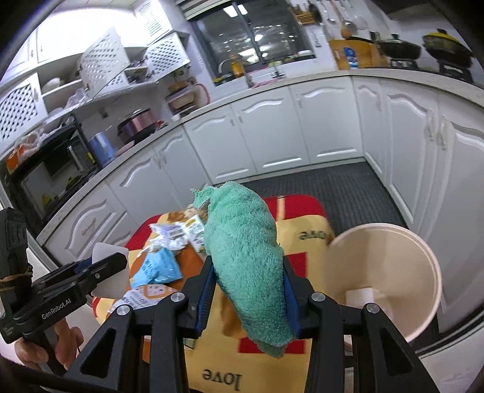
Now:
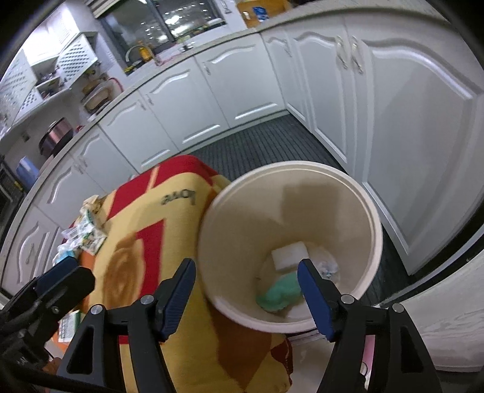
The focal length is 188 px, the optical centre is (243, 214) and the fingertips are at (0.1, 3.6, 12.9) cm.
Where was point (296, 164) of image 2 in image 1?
[392, 227]
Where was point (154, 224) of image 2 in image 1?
[296, 254]
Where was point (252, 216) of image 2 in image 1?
[345, 261]
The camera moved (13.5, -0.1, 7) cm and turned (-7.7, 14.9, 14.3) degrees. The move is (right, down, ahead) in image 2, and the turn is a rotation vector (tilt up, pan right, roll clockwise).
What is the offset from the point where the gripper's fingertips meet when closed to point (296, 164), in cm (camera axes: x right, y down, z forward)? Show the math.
In image 1: (392, 227)
Lens distortion: too large to triangulate
Depth: about 29.9 cm
Right of the camera: about 8.8 cm
Down from the camera: about -8.5 cm
Offset = (right, down, depth) - fingertips = (8.8, -8.5, 29.9) - (0.1, 3.6, 12.9) = (8.7, -12.1, 17.0) cm
Between the fingers? no
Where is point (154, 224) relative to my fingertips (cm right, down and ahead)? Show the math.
In image 1: (296, 254)
Lens distortion: too large to triangulate
Depth: about 23.6 cm
Right of the camera: about -12.3 cm
Down from the camera: about 1.3 cm
Offset = (right, down, depth) - fingertips = (-12.3, 1.3, 23.6) - (0.1, 3.6, 12.9) = (-12.4, -2.3, 10.7) cm
Between the fingers? no
